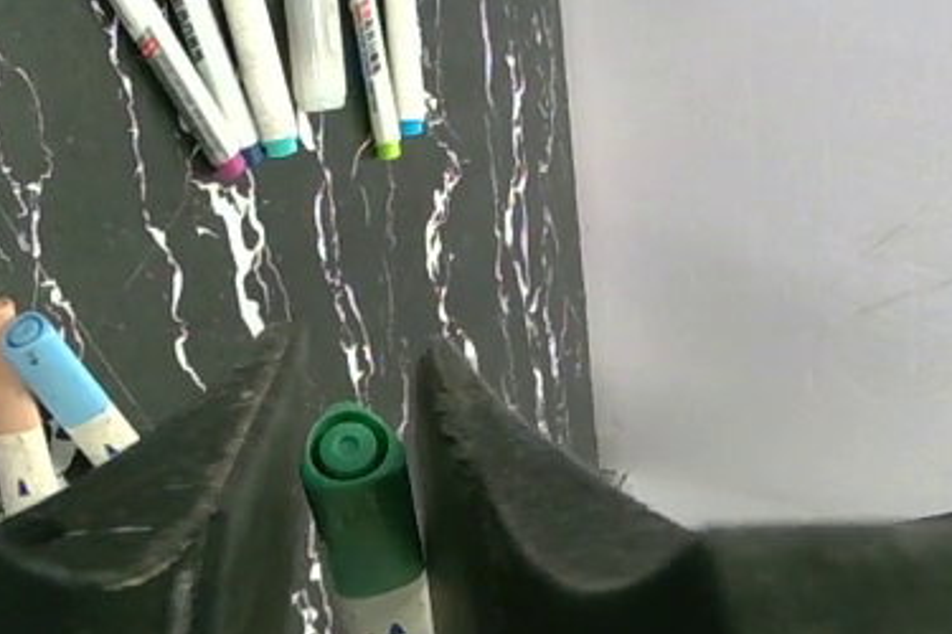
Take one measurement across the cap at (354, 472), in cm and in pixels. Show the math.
True size ≈ 2.5 cm
Edges: (342, 403), (376, 595)
Size in pixels = sqrt((376 - 342)^2 + (595 - 403)^2) = 195 px
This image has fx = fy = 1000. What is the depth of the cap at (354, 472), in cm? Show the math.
Distance from the camera = focal length * true size / size in pixels = 1000 * 2.5 / 195 = 12.8 cm
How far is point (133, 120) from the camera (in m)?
0.281
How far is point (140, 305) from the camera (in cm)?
28.3
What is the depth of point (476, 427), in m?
0.102
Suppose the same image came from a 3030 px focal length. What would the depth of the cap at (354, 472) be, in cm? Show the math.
Distance from the camera = focal length * true size / size in pixels = 3030 * 2.5 / 195 = 38.8 cm
